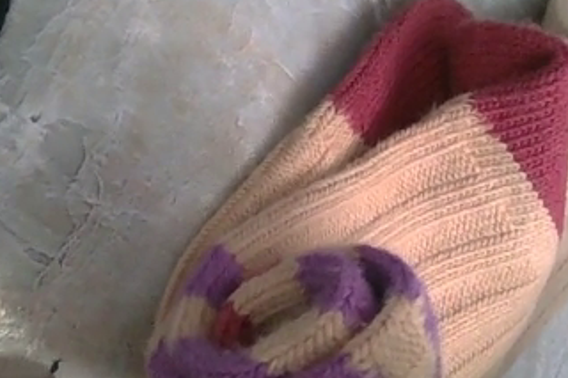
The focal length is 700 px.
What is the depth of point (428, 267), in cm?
11.4
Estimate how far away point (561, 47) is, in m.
0.121
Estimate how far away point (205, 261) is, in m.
0.104
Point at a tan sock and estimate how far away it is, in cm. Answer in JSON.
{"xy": [457, 197], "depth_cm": 11.5}
